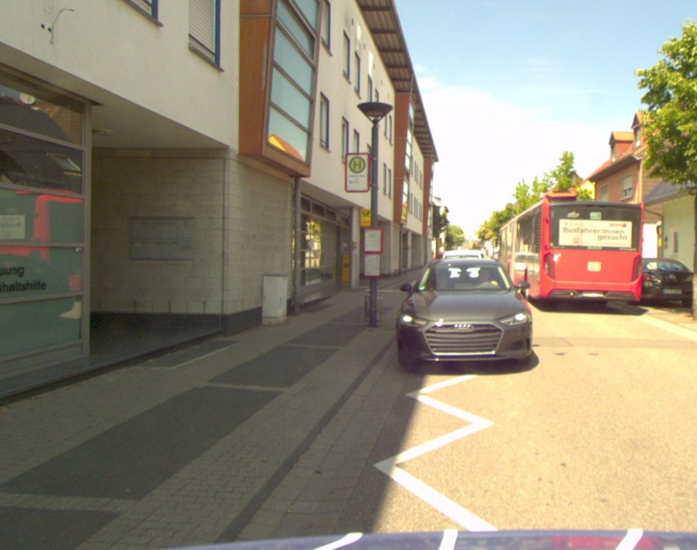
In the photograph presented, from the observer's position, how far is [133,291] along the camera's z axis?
32.7 ft

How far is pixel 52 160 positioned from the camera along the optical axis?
6.97m

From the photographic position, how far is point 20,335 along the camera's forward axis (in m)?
6.28

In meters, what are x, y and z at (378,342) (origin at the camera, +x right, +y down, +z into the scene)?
(0.63, 1.22, 10.10)

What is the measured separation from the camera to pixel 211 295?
9.70 m

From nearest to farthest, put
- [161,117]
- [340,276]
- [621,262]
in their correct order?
[161,117]
[621,262]
[340,276]

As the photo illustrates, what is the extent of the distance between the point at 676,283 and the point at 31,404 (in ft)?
47.5

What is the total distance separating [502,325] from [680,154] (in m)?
8.79

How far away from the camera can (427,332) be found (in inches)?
260

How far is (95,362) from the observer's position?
7658 mm

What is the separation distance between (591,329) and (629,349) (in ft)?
7.54

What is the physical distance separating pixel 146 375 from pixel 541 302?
28.5 feet

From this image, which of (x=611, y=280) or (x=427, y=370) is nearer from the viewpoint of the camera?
(x=427, y=370)

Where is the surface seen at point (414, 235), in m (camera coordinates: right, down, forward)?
(5.66, -3.20, 43.66)

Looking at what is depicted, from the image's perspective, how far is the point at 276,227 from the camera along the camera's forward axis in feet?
38.7

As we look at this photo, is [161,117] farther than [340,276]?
No

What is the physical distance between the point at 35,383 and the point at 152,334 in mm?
3422

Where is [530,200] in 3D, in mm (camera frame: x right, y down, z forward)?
(16871, -6783, 47360)

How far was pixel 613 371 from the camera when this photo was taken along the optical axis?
22.9 ft

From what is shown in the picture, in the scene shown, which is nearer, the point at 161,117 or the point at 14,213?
the point at 14,213

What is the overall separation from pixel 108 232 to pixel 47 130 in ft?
7.57

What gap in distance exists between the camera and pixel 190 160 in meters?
9.64

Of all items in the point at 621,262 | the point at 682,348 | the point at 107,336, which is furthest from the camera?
the point at 621,262
